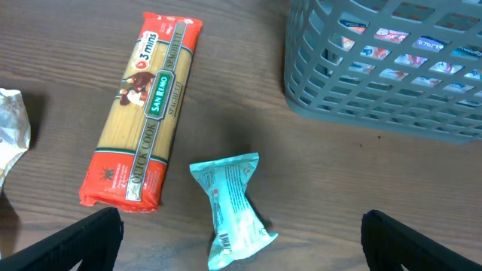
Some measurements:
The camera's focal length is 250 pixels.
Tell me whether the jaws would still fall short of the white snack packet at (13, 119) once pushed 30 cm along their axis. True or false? False.
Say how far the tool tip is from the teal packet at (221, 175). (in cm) 18.5 cm.
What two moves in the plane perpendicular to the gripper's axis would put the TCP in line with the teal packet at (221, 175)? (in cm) 2.2 cm to the left, then 9.1 cm down.
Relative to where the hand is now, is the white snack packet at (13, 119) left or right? Left.
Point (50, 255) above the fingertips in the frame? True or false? False.
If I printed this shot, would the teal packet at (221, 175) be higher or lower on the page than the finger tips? Higher.
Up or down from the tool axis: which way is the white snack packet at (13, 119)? Down.
